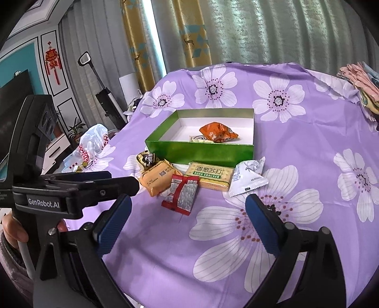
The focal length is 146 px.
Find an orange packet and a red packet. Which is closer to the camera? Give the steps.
Orange packet: pixel (218, 132), depth ≈ 37.5 cm
Red packet: pixel (181, 193), depth ≈ 26.8 cm
Compare the depths: 26.8 < 37.5
Closer: red packet
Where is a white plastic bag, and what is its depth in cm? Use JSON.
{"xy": [92, 144], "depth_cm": 75.9}
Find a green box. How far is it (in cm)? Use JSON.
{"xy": [201, 150], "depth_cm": 31.6}
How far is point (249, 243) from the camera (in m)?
0.178
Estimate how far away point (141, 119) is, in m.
0.669
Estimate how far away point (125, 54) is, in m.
1.091
